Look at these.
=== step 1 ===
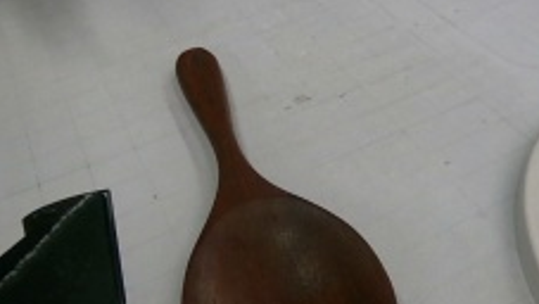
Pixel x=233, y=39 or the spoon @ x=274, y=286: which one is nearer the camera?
the spoon @ x=274, y=286
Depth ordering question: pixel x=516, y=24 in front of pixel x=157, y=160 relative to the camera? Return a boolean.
false
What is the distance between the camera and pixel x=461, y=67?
0.281 m
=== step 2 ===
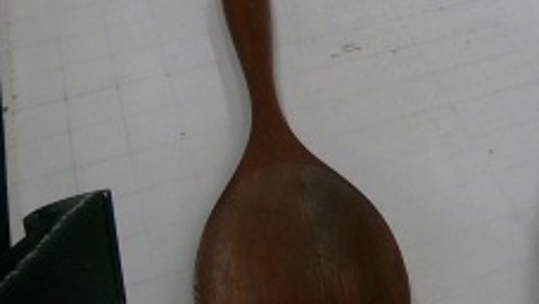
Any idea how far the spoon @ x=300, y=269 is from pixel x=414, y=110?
0.097 m
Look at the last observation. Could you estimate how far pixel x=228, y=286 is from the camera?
0.175 m
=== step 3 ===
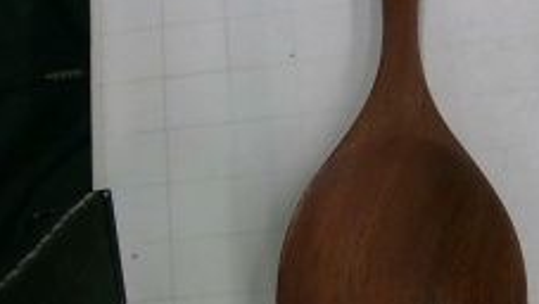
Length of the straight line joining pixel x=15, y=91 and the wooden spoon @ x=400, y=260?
0.247 m
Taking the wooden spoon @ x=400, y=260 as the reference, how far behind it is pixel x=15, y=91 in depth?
0.153 m
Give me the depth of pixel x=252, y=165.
0.180 m
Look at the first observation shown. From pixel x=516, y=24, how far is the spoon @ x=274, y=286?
0.228 m
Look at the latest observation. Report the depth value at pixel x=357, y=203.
0.157 m
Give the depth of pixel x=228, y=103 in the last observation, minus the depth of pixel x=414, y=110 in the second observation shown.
-0.045 m
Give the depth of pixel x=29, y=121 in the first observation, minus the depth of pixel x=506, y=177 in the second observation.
0.077 m
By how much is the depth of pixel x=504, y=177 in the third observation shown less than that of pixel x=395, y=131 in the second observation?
0.059 m
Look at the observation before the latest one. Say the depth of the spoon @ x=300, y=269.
0.178 m
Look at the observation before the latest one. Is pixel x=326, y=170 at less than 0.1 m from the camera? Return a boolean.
false
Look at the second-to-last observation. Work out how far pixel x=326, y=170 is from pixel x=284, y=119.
0.031 m
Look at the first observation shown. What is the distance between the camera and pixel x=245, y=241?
0.197 m
